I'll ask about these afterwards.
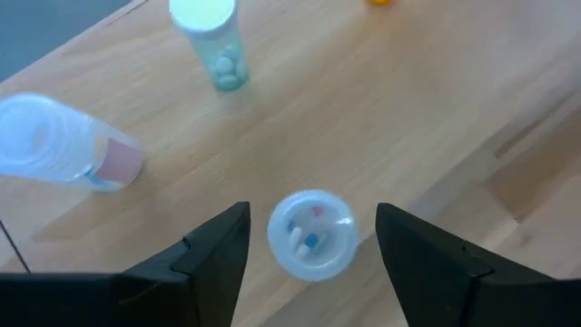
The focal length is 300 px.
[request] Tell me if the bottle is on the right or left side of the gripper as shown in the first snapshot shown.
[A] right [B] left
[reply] B
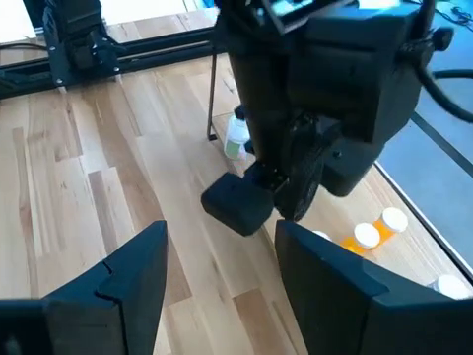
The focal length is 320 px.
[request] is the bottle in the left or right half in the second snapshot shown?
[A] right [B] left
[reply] A
